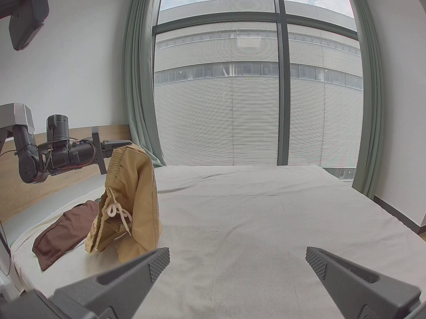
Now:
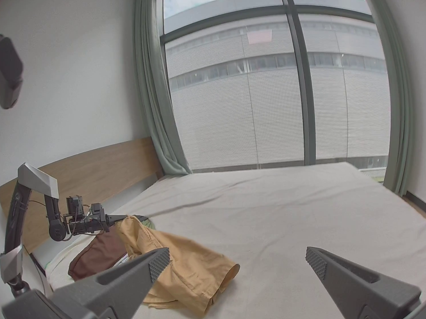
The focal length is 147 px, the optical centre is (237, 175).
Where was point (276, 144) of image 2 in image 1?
[251, 146]
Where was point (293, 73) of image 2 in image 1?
[276, 82]
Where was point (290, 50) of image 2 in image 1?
[276, 59]
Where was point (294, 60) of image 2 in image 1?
[277, 69]
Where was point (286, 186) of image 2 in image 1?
[257, 182]
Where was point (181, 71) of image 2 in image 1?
[167, 66]
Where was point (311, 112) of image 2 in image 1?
[287, 118]
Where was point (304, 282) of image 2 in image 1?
[271, 259]
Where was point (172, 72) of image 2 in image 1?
[158, 66]
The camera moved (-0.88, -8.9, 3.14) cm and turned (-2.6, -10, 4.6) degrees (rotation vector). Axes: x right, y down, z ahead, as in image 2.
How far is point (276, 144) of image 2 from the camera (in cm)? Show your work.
Match in image 1: (251, 146)
Lens distortion: small
With the camera's turn undone = (251, 146) rotated by (2.6, 10, -4.6) degrees = (275, 136)
Disparity in y = 136 - 144 = -8 px, too small to triangulate
Depth: about 142.9 cm
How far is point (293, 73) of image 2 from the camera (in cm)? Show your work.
Match in image 1: (276, 82)
Lens distortion: too large to triangulate
Depth: about 119.6 cm
